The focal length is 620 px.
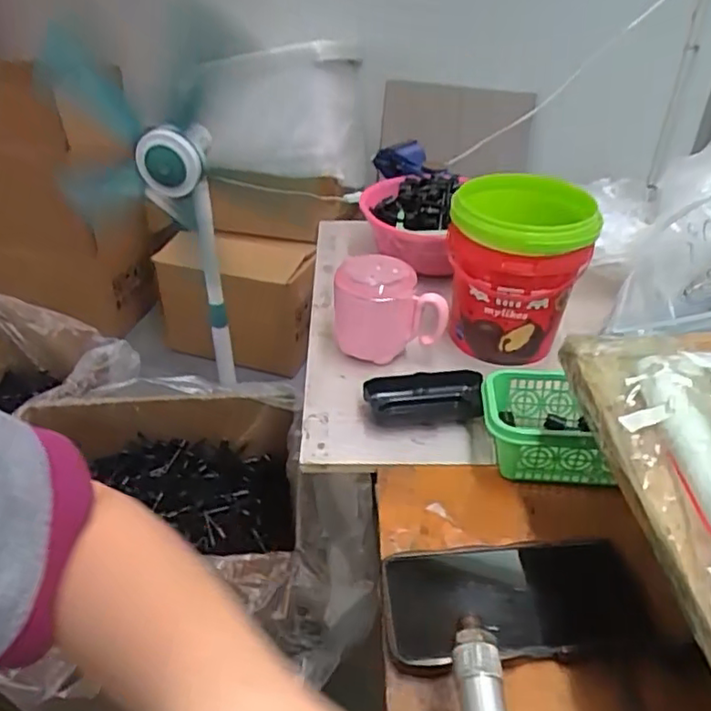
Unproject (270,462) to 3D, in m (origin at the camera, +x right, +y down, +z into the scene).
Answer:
(-0.144, 0.181, 1.053)

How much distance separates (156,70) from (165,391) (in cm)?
52.4

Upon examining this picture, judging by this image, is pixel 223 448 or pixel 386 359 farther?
pixel 223 448

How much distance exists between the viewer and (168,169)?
987mm

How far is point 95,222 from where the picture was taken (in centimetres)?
165.7

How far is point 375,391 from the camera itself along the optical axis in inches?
22.19

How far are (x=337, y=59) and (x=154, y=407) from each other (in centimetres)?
110.6

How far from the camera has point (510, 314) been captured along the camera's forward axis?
0.587m

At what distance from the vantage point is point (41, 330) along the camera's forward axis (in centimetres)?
120.9

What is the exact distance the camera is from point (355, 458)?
51.9 centimetres

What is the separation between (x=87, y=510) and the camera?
0.291 meters

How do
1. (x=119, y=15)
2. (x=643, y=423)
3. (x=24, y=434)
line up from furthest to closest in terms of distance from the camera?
(x=119, y=15) → (x=643, y=423) → (x=24, y=434)

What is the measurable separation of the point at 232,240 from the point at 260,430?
3.172 feet

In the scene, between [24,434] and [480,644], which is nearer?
[24,434]

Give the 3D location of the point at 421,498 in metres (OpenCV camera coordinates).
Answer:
(0.051, 0.111, 0.482)

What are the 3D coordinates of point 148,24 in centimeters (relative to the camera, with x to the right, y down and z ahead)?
(-32.4, -51.8, 97.3)

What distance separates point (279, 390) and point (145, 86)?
54.9 cm

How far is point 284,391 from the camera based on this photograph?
0.980m

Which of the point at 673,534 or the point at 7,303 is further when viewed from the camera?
the point at 7,303

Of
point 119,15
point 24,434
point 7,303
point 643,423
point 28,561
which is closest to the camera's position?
point 28,561

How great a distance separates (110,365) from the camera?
1.123 m

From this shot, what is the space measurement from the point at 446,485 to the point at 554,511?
84mm

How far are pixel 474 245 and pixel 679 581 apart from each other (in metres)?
0.349
